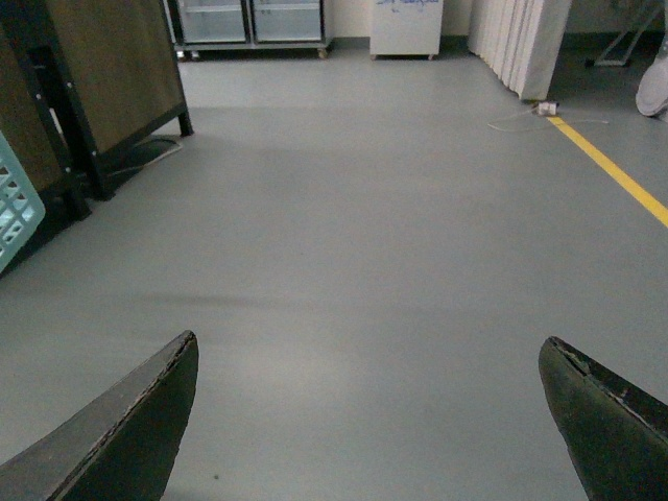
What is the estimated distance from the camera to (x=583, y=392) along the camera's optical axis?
0.08m

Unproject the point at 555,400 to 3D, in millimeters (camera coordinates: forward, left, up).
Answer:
(92, -49, -32)

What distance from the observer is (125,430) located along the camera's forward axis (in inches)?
2.74

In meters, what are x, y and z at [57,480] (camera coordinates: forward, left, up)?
(0.058, 0.039, -0.032)

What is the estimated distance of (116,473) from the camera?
68 mm

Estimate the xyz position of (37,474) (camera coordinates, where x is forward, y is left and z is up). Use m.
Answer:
(0.059, 0.043, -0.031)

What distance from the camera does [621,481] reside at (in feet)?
0.25

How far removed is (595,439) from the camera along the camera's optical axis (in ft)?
0.27

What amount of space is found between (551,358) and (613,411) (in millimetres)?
19

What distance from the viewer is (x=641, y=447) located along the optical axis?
0.07 meters

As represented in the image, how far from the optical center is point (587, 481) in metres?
0.08

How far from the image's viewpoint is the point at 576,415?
8.5 cm

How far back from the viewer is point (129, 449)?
7.1 centimetres
